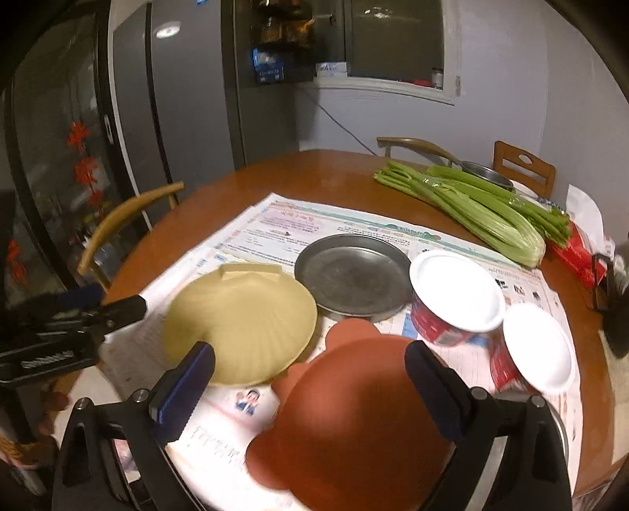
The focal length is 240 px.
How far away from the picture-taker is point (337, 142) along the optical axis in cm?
132.1

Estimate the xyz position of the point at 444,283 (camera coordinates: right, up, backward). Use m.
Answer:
(0.146, -0.010, -0.237)

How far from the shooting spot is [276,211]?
0.411m

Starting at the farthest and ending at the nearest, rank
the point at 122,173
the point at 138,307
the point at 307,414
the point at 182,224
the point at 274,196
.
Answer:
the point at 122,173, the point at 274,196, the point at 182,224, the point at 307,414, the point at 138,307

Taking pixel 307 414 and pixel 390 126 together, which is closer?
pixel 307 414

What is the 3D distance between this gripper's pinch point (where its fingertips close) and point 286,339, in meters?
0.087

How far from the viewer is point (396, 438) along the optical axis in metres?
0.147

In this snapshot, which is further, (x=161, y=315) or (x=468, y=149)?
(x=468, y=149)

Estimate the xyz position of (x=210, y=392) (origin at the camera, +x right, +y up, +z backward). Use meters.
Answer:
(-0.090, -0.104, -0.182)

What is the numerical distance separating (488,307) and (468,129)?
135.0 centimetres

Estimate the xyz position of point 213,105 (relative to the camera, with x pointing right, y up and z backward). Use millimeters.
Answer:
(-389, 670, -721)

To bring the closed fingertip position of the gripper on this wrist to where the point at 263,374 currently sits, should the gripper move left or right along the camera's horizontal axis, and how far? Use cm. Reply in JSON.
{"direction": "left", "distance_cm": 3.9}

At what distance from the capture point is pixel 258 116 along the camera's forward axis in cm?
93.1

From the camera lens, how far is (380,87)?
3.280 ft

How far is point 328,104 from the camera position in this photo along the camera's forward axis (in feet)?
3.825

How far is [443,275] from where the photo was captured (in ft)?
0.779

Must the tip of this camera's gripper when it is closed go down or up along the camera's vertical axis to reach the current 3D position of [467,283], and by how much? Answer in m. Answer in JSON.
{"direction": "up", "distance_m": 0.027}

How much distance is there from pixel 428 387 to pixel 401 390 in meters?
0.109

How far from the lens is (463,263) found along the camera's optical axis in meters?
0.230

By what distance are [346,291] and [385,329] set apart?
6.4cm

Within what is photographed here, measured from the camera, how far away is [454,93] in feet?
2.822

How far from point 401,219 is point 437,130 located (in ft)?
3.690

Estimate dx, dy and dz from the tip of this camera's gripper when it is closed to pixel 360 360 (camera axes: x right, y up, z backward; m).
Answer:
(0.040, -0.035, -0.061)

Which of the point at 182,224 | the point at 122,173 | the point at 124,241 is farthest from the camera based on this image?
the point at 124,241

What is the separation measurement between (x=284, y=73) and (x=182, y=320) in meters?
1.019

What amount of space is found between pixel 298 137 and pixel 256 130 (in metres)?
0.493

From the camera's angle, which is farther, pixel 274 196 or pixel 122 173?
pixel 122 173
